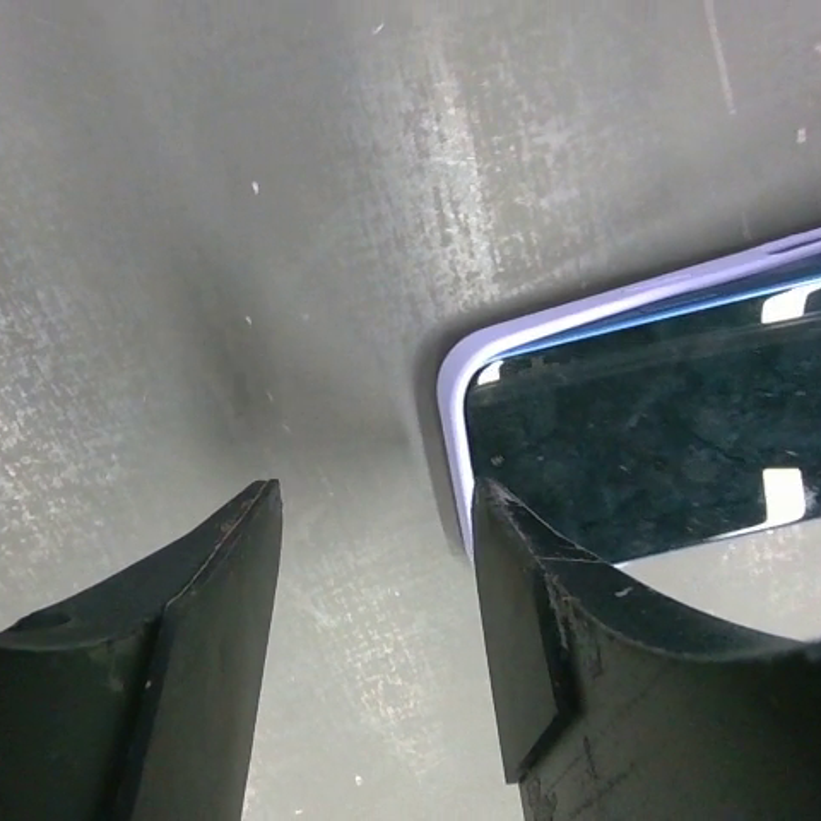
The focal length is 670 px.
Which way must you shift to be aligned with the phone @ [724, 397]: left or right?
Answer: right
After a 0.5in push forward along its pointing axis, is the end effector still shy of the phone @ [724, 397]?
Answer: yes
